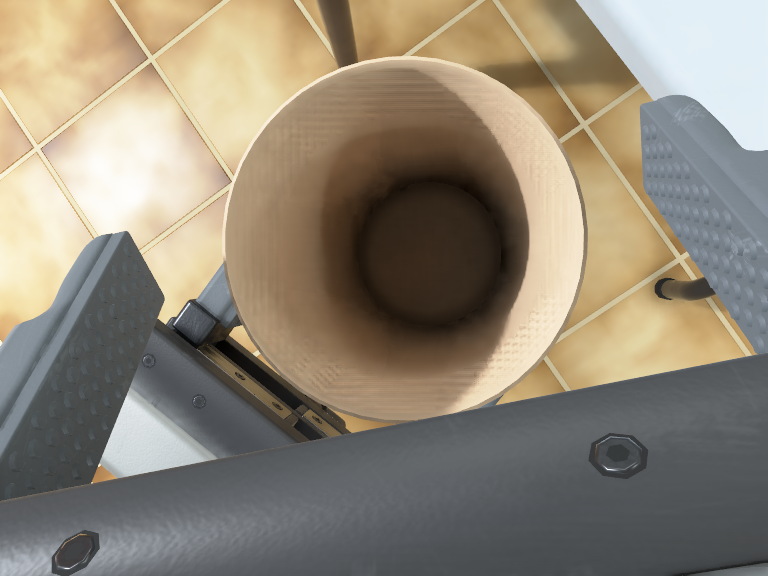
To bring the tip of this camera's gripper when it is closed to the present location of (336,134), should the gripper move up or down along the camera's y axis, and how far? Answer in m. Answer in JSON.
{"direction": "up", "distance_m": 0.026}

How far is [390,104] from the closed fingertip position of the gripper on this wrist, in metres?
0.047

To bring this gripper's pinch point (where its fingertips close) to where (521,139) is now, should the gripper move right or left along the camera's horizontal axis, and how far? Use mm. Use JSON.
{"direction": "right", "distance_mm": 35}

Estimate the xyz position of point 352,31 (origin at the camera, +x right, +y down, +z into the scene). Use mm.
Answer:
(-39, -321, 867)

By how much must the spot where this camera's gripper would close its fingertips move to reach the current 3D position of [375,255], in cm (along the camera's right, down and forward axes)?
(-0.3, 0.5, 12.1)

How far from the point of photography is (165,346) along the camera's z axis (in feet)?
0.716

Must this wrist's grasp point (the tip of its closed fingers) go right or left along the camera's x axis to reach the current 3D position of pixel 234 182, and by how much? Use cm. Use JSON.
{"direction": "left", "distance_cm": 3.5}

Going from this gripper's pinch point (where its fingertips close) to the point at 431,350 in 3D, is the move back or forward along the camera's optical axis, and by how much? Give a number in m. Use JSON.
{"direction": "forward", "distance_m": 0.075}

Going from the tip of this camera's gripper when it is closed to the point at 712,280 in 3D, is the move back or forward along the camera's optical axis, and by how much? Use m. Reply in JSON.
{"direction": "back", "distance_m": 0.036}

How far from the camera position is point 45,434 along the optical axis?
11.1 cm

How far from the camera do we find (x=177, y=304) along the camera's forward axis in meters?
1.125

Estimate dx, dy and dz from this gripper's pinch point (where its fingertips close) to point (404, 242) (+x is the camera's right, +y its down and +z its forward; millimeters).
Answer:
(8, 0, 119)

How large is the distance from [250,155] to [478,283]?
127mm

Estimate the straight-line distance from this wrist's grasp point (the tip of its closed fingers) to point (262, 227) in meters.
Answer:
0.046

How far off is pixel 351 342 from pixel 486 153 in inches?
2.77

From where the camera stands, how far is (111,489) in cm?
7.1

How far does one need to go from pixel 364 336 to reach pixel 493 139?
0.251 feet

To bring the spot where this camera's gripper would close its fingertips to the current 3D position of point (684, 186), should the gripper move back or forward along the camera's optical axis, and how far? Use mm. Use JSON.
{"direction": "back", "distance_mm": 31}

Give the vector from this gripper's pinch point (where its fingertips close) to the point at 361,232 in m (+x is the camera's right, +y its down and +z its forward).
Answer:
(-0.008, -0.005, 0.122)

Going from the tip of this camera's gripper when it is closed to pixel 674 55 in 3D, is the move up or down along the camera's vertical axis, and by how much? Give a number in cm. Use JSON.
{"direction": "up", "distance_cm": 8.9}
